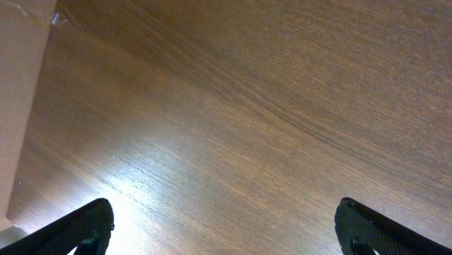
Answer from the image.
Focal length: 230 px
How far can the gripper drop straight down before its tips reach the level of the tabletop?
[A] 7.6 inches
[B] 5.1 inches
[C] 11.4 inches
A
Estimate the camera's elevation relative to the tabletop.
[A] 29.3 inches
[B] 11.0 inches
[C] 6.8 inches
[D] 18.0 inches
B
